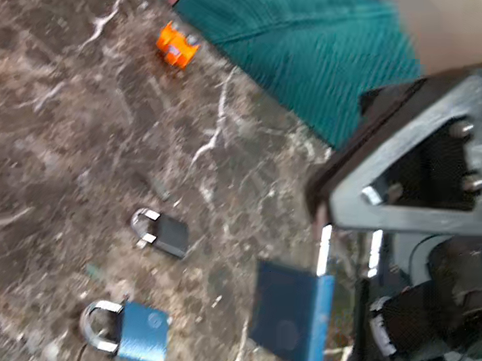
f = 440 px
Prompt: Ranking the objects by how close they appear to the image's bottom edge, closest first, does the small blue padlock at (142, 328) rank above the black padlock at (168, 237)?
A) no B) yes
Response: B)

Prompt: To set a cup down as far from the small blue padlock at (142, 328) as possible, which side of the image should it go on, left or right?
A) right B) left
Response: A)

